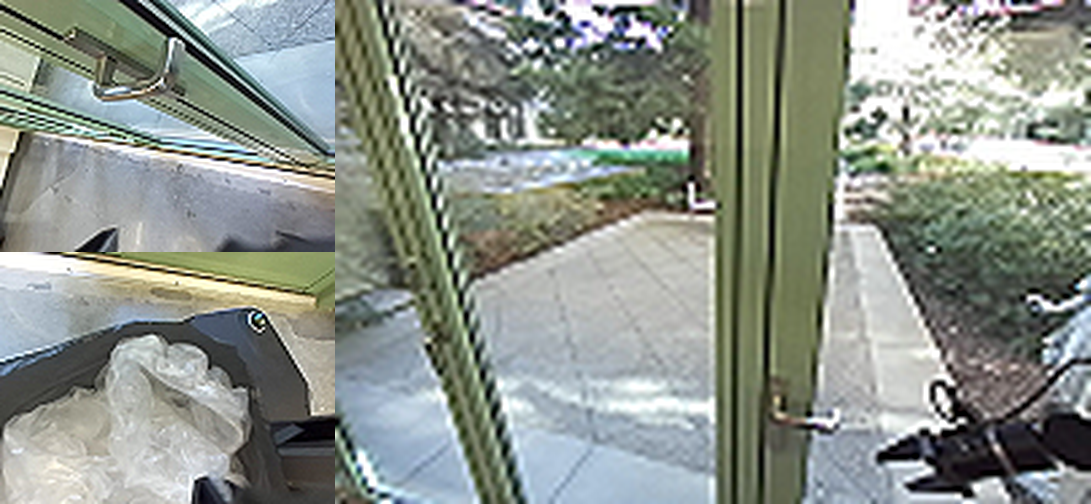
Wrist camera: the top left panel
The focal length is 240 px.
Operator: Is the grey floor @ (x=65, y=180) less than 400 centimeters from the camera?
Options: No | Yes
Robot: Yes
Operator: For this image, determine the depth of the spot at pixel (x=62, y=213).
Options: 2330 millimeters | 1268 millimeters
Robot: 2330 millimeters
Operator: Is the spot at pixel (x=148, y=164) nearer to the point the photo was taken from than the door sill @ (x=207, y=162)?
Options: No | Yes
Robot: No
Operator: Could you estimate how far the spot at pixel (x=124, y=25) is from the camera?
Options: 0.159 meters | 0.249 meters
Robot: 0.249 meters
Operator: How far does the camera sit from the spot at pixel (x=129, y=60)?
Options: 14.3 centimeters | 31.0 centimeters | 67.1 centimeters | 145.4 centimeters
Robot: 31.0 centimeters
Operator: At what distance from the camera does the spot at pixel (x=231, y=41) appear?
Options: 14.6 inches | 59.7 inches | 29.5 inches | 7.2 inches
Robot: 59.7 inches
